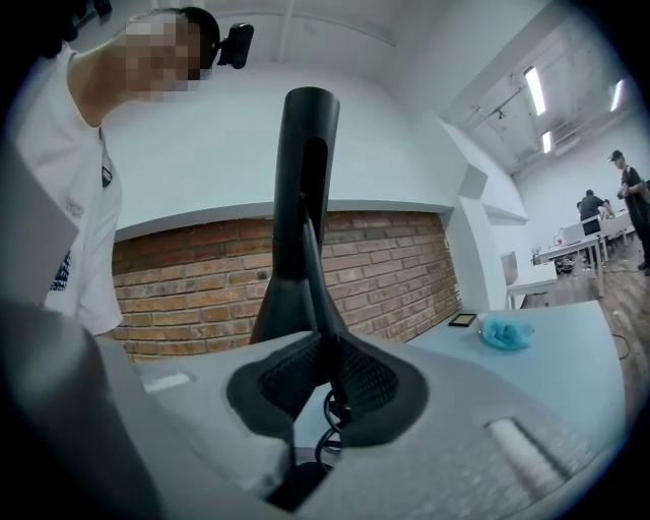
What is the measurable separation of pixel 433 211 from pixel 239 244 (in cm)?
107.9

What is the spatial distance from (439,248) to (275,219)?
1.065m

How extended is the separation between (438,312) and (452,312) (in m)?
0.161

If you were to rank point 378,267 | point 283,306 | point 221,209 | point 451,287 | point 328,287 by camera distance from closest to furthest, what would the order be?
point 283,306 → point 221,209 → point 328,287 → point 378,267 → point 451,287

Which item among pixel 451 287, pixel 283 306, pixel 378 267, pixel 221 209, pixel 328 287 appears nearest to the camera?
pixel 283 306

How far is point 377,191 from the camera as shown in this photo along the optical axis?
62.1 cm

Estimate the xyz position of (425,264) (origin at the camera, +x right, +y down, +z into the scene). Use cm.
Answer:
(56.1, 4.1, 78.9)

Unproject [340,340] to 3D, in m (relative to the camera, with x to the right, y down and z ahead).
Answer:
(0.009, 0.056, 0.095)

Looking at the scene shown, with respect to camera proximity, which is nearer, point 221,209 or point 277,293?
point 277,293

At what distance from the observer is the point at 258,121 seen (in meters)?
0.537

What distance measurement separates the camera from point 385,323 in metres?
0.648

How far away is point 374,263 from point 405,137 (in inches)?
36.17

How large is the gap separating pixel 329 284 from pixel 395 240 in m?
0.427

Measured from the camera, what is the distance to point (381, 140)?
2.381 ft

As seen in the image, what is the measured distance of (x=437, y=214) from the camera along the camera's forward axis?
3.024 ft

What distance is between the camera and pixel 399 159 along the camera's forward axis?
72.8 cm

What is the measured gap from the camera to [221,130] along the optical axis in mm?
480

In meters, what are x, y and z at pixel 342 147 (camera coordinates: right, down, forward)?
(0.075, -0.512, 0.626)

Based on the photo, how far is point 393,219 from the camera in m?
0.783

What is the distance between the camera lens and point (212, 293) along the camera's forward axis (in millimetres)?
485

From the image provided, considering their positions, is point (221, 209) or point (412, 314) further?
point (412, 314)

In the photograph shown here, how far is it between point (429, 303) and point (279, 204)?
92.6 cm

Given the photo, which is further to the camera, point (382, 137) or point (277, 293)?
point (382, 137)
